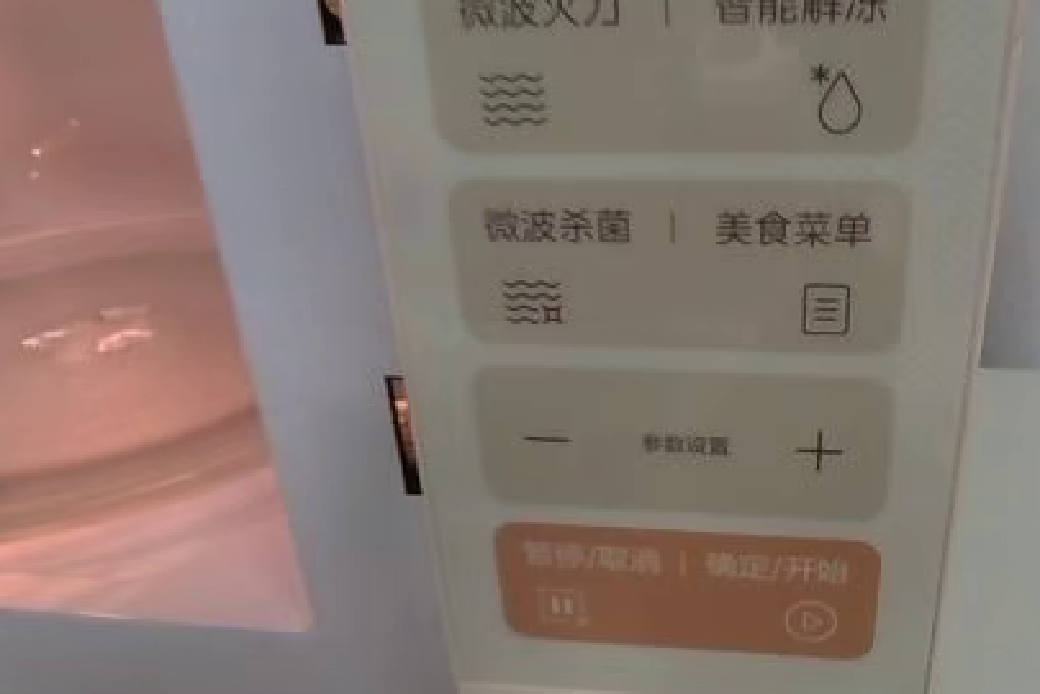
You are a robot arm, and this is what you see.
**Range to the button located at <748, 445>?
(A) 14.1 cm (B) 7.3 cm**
(A) 14.1 cm

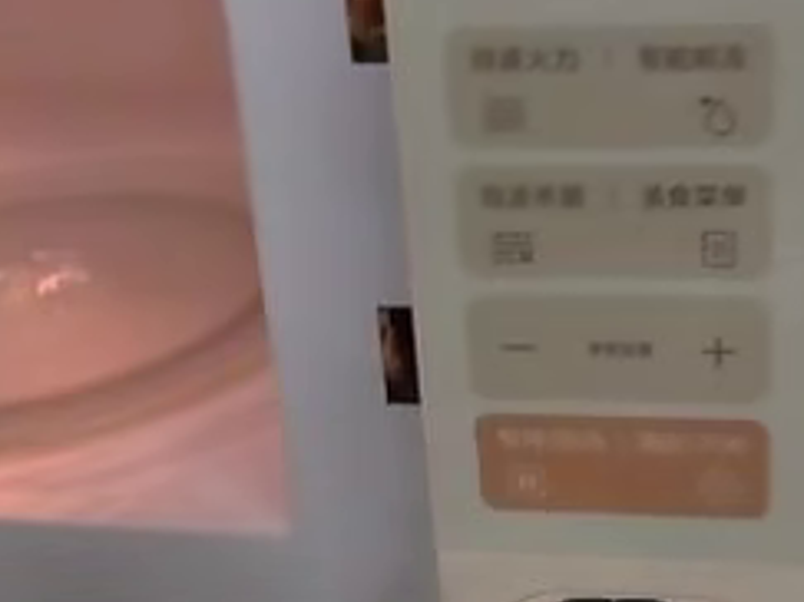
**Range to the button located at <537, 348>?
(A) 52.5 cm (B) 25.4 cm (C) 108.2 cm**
(B) 25.4 cm

